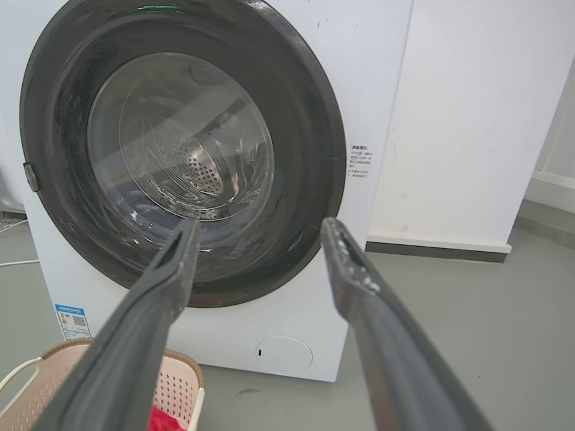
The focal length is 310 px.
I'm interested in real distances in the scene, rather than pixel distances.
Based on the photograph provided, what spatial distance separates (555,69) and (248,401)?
1.203 m

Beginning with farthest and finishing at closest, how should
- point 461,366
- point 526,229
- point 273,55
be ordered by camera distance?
point 526,229 > point 461,366 > point 273,55

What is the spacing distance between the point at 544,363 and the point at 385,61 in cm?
87.0

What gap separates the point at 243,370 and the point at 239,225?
36.6 cm

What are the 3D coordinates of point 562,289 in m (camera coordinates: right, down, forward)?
(0.925, 0.250, 1.112)

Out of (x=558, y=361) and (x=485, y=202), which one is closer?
(x=558, y=361)

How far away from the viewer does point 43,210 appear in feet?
1.693

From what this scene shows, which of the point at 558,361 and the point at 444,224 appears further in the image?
the point at 444,224

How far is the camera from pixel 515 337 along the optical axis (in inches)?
35.05

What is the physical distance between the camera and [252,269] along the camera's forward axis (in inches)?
19.65

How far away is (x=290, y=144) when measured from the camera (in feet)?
1.375

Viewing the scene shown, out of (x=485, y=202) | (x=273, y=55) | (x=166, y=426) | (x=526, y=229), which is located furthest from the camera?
(x=526, y=229)

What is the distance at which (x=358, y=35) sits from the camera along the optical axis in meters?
0.391

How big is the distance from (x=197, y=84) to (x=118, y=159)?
19.6cm

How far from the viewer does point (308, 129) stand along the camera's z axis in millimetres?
396

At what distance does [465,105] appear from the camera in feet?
3.201

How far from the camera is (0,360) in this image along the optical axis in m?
0.648

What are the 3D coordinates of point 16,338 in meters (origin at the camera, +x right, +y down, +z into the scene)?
(-0.687, 0.315, 0.709)

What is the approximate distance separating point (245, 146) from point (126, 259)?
287 millimetres

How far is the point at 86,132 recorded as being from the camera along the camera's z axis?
45.5 centimetres

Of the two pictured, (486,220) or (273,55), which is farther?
(486,220)

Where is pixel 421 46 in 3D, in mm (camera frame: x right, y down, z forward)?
(381, -483, 906)

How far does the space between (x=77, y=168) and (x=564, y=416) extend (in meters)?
1.079
